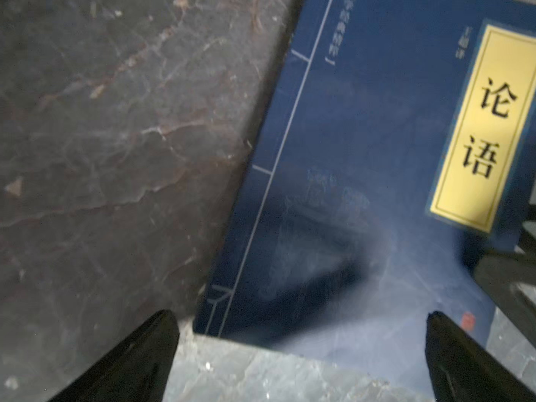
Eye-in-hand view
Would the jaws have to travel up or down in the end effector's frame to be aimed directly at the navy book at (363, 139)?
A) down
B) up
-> B
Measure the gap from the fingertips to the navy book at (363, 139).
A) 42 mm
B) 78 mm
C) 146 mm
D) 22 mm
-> B
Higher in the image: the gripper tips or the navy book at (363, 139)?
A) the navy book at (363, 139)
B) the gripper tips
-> A
